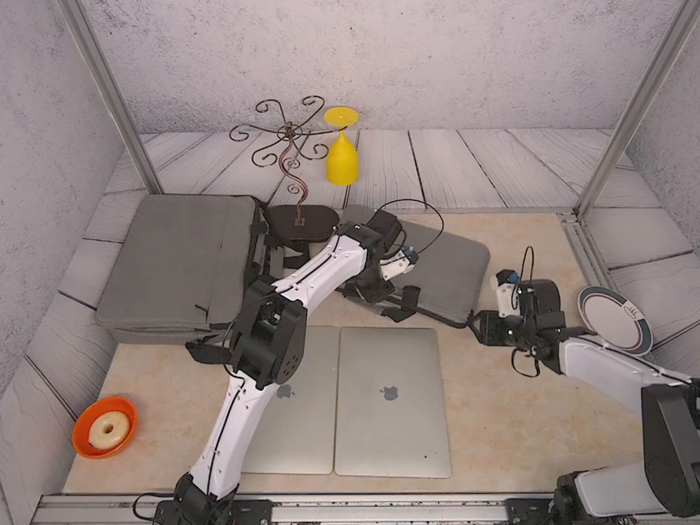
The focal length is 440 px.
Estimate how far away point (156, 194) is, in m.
1.187
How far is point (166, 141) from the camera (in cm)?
110.0
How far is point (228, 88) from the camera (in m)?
0.995
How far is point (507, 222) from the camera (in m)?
1.218
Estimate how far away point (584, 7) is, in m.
0.869
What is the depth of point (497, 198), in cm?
124.8
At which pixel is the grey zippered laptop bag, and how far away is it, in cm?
(184, 266), 101.4 cm
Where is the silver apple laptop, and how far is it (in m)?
(293, 431), 1.131 m
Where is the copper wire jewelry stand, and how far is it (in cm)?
(298, 222), 118.8 cm
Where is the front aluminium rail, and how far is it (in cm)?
(453, 523), 75.8 cm
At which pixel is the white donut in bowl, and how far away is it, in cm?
(107, 431), 81.7 cm
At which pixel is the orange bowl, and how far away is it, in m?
(81, 425), 0.817 m
